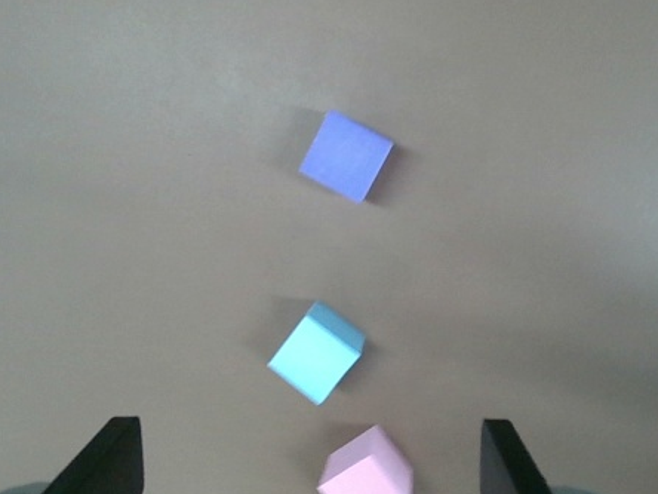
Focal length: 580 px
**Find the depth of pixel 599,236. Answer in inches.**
I'd say 20.9 inches.

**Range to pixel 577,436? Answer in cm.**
It's 55.9 centimetres away.

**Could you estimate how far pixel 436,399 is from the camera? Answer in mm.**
It's roughly 574 millimetres from the lens.

